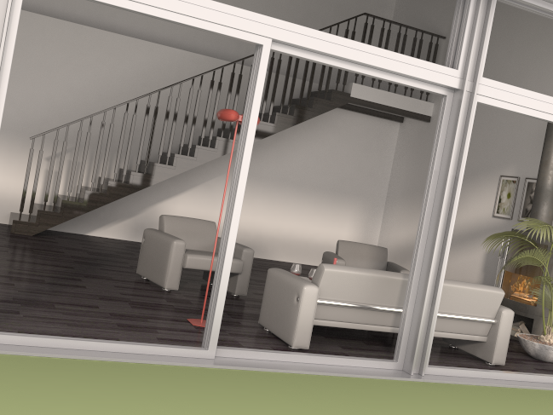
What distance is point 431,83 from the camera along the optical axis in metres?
5.64

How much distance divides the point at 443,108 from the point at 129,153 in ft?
22.2

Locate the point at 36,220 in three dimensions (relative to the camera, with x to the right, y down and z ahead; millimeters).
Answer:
(-3147, 168, 10213)

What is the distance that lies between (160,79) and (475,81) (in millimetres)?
6856

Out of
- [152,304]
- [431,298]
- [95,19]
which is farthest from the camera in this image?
[95,19]

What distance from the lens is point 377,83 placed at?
45.8ft

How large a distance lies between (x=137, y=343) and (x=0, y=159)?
680 cm

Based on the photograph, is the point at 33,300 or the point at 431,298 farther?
the point at 33,300

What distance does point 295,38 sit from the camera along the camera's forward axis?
514 centimetres

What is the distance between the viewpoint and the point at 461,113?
5.61 m

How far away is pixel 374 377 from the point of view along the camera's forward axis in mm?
5446

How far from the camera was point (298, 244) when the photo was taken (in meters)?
12.6

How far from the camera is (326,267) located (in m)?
5.95

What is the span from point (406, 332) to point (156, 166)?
19.1ft

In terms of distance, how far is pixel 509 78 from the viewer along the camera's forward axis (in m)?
10.4

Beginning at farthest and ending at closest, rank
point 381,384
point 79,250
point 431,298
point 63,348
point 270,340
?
1. point 79,250
2. point 270,340
3. point 431,298
4. point 381,384
5. point 63,348

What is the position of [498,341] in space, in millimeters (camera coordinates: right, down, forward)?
(1966, 1189, 6575)

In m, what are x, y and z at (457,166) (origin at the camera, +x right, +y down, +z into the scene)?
(1.38, -0.31, 5.70)

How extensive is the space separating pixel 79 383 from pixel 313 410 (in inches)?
52.1

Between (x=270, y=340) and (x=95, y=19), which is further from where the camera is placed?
(x=95, y=19)

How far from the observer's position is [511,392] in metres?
5.74

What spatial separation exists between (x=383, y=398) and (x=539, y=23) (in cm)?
687

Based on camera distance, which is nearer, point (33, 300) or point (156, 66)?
point (33, 300)
